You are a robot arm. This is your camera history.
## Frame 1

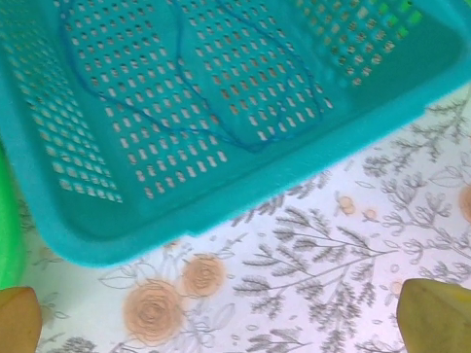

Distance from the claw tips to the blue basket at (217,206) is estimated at 87 mm.
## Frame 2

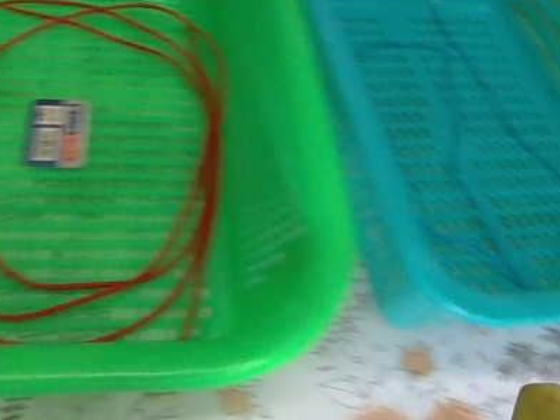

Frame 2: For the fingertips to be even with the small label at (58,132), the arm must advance 265 mm.
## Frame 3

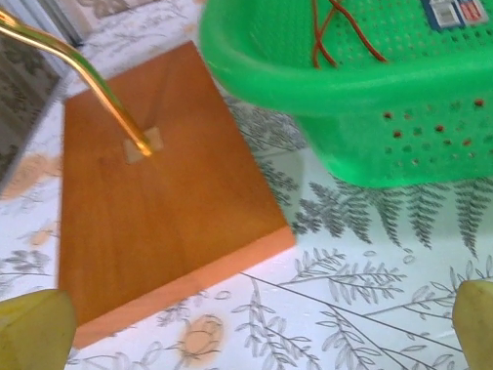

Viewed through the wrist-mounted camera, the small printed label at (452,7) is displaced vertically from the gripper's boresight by 56 mm up.
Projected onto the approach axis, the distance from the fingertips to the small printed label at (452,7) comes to 217 mm.
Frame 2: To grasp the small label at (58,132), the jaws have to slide left.
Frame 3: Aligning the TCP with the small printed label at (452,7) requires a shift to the right.
